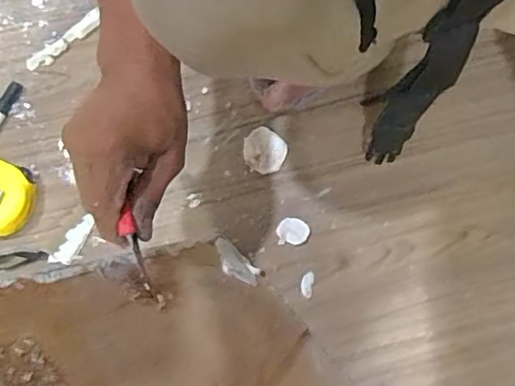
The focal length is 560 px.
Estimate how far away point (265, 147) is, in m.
0.621
